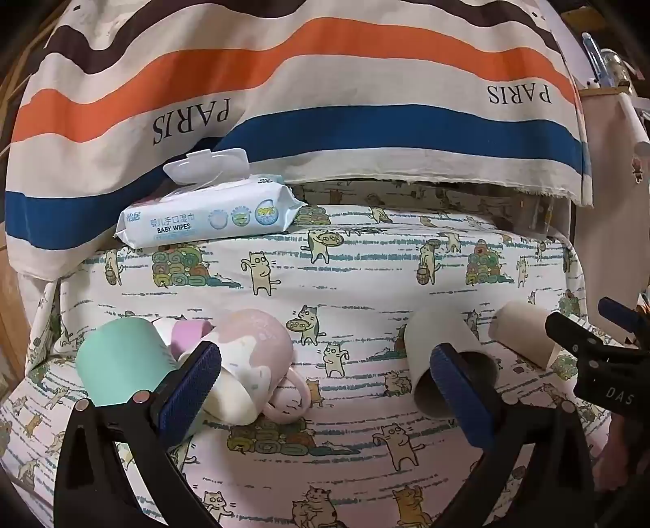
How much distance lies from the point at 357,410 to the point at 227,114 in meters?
0.38

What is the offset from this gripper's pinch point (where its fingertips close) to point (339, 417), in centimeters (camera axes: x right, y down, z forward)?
(1.5, 10.0, 7.2)

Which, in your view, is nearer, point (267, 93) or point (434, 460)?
point (434, 460)

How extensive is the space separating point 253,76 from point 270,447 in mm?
427

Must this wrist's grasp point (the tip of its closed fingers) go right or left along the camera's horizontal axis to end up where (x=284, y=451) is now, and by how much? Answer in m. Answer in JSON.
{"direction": "left", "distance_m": 0.031}

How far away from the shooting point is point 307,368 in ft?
0.89

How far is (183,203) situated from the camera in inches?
8.71

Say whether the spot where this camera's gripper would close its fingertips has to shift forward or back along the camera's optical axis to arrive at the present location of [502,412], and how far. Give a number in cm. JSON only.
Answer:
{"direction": "back", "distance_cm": 7.7}

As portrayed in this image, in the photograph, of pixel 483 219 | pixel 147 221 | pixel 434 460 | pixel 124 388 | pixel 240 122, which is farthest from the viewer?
pixel 483 219

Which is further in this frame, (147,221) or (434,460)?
(147,221)

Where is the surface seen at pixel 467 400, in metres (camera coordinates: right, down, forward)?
(0.051, 0.046, 0.069)

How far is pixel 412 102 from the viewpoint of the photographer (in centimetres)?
26.5

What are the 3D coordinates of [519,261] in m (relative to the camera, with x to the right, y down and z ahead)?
(0.312, -0.015, 0.307)

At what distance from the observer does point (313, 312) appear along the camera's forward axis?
287 millimetres

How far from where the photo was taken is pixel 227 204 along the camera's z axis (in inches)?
9.02

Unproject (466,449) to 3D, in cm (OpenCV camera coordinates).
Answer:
(12.1, 15.2, 14.5)

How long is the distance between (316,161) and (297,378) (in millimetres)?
273

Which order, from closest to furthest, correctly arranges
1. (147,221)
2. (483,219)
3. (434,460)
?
1. (434,460)
2. (147,221)
3. (483,219)

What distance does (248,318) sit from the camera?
0.722 feet

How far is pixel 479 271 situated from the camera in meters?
0.30

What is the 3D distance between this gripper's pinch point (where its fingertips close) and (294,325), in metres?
0.16

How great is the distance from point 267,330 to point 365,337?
0.14m

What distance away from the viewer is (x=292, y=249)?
0.26m

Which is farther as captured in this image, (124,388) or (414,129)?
(414,129)

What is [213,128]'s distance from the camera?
0.27m

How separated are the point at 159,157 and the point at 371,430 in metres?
0.36

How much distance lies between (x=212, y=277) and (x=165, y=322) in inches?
2.99
